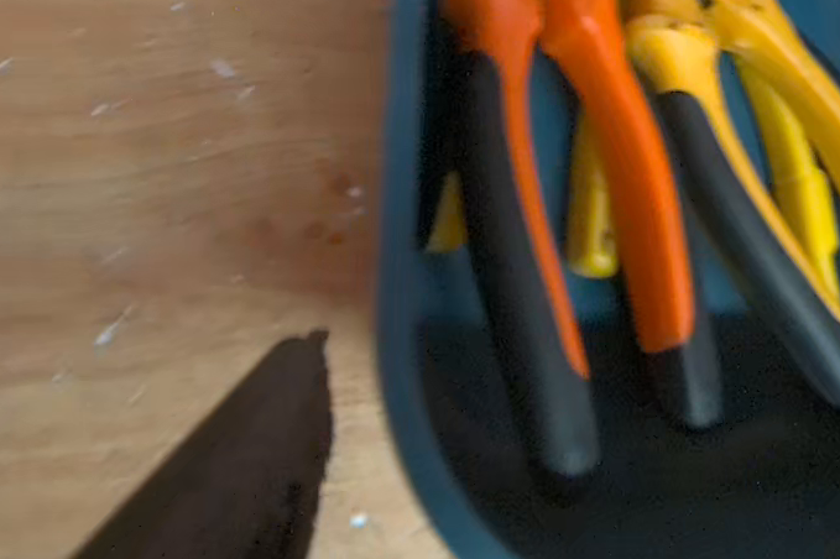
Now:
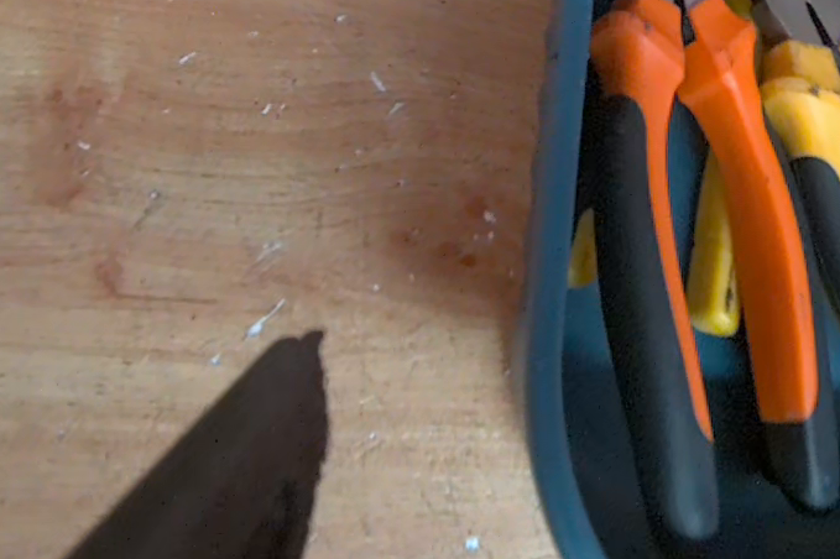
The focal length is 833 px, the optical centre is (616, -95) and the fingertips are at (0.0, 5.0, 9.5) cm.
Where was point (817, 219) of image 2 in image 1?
[686, 151]
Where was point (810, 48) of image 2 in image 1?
out of view
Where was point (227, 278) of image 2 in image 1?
[64, 291]
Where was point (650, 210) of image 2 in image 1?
[511, 164]
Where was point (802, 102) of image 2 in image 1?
[664, 38]
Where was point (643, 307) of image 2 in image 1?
[510, 261]
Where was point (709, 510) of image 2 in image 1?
[588, 446]
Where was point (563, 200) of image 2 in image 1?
[408, 165]
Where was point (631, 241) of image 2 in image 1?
[493, 197]
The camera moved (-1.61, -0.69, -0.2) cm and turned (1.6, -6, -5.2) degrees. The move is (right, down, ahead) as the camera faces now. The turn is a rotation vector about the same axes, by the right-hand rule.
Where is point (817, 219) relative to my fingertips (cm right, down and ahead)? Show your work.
In image 1: (686, 151)
Lens distortion: small
Without the rotation = (686, 151) rotated by (-1.6, 6, 5.2) degrees = (752, 189)
Disparity in x = 752 - 817 = -65 px
Pixels from centre = 752 - 616 = 136 px
Depth = (focal length * move right - pixels from centre * move ahead) / disparity = (833 * (-1.61) - 136 * (-0.2)) / (-65) = (-1341.13 - (-27.2)) / (-65) = -1313.93 / (-65) = 20.2 cm
Right of the camera ~ 4.9 cm
Down from the camera ~ 7.1 cm
Offset = (right, down, depth) - fingertips = (4.9, 7.1, 20.2) - (0.0, 5.0, 9.5) = (4.9, 2.1, 10.7) cm
Between the fingers? no
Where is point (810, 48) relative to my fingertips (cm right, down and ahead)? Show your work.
In image 1: out of view, so can't triangulate
Estimated depth ~ 21.5 cm
Right of the camera ~ 5.0 cm
Down from the camera ~ 3.5 cm
Offset = (right, down, depth) - fingertips = (5.0, 3.5, 21.5) - (0.0, 5.0, 9.5) = (5.0, -1.5, 12.0) cm
Between the fingers? no
